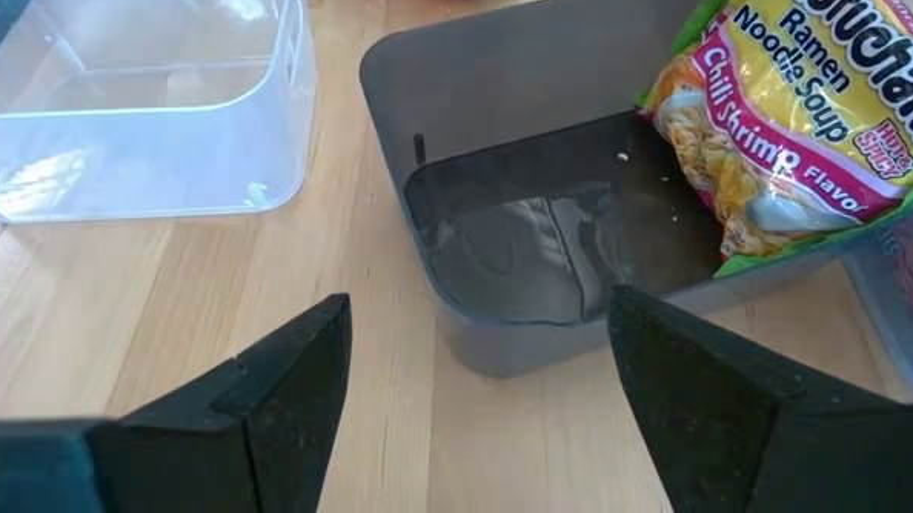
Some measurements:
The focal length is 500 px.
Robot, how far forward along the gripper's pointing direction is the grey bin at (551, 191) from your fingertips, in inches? 6.3 in
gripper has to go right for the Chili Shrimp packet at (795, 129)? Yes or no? Yes
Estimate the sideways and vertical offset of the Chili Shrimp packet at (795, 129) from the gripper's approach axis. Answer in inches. 5.1 in right; 1.1 in up
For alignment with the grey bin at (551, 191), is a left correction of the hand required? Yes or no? No
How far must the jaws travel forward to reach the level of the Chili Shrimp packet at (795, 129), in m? 0.095 m
